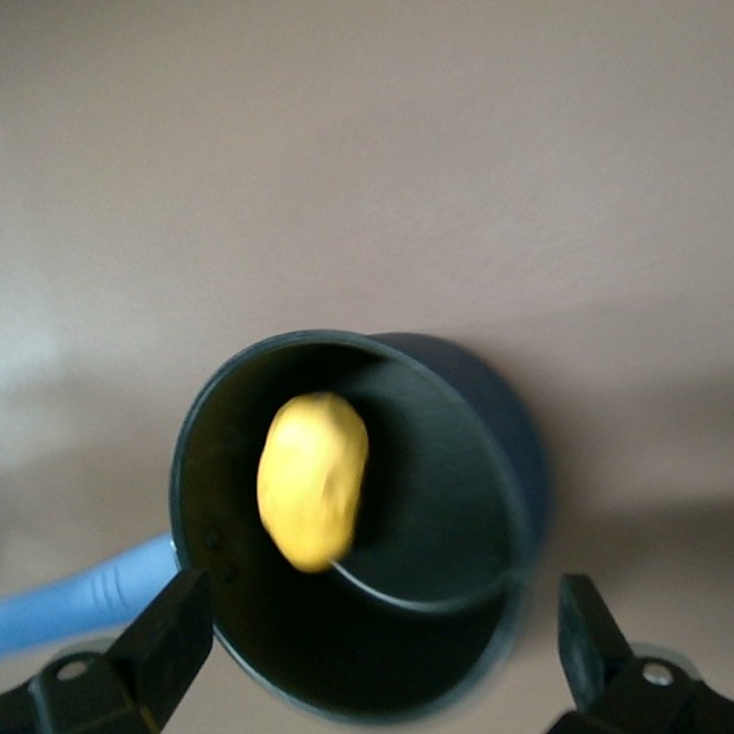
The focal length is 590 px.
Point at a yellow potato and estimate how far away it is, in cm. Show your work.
Location: (314, 454)
Edge pixels: (294, 566), (324, 393)
Apparent size = √((324 - 294)² + (566 - 393)²) = 176 px
Physical size ≈ 9.0 cm
Depth = focal length · physical size / apparent size = 590 · 9.0 / 176 = 30.2 cm
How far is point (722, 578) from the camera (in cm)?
27.0
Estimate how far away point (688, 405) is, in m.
0.269
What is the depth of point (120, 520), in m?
0.427
